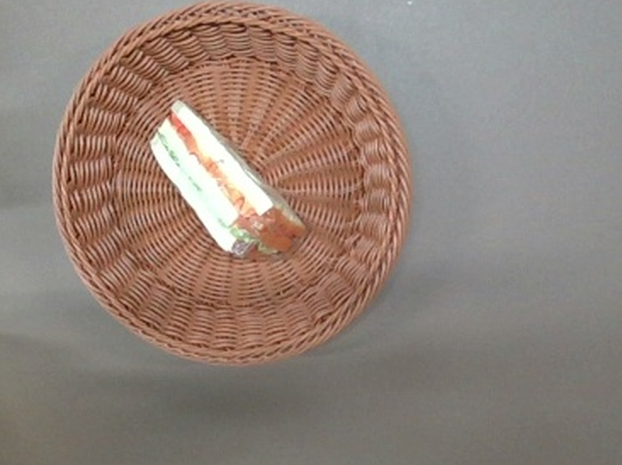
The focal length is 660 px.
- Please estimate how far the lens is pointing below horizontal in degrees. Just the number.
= 81
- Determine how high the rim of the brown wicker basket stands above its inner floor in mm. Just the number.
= 44
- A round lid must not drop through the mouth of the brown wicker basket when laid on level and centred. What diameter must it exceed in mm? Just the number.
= 274
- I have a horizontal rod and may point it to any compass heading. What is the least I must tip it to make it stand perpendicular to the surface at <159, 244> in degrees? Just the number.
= 86
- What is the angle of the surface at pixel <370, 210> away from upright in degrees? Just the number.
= 38
